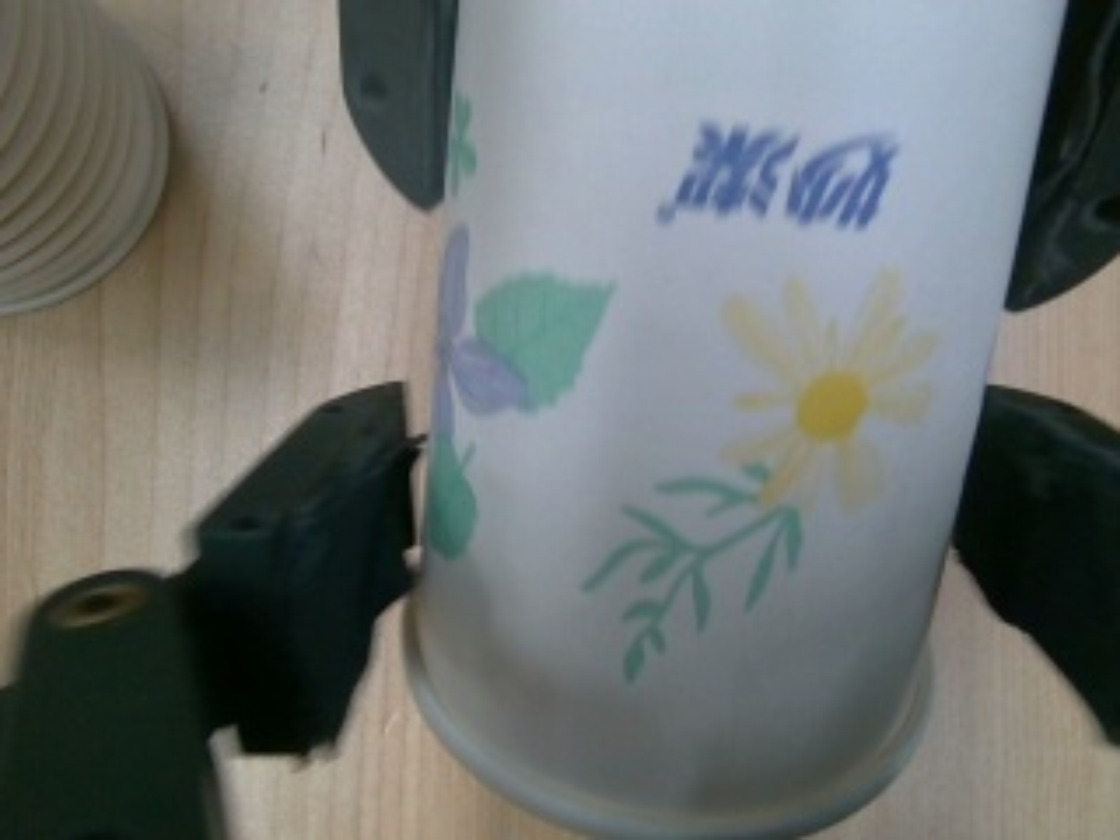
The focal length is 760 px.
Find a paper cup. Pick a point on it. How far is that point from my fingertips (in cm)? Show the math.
Where the fingertips would meet: pixel (677, 463), depth ≈ 11.2 cm
Paper cup: pixel (740, 166), depth ≈ 4.8 cm
Forward = object depth - fingertip depth = 4.8 - 11.2 = -6.4 cm
Right of the fingertips ≈ -0.2 cm
Down from the fingertips ≈ -2.3 cm
Total distance = √(forward² + right² + down²) = √((-6.4)² + (-0.2)² + (-2.3)²) = 6.8 cm
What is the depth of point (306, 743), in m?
0.06
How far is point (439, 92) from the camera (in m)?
0.06
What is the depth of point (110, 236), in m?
0.15
